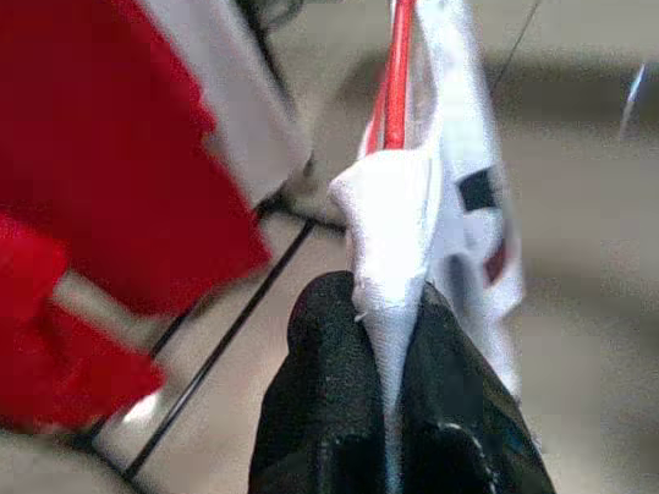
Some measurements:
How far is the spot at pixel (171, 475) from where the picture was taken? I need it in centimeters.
Roughly 89.7 cm from the viewpoint.

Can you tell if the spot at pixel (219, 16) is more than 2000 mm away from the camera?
no

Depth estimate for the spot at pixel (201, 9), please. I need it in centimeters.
Approximately 72.2 cm.

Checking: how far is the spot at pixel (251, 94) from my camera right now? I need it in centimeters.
Its depth is about 83.6 cm.

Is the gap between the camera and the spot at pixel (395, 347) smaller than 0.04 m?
no

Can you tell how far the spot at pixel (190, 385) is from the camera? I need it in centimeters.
That's 99.1 cm.

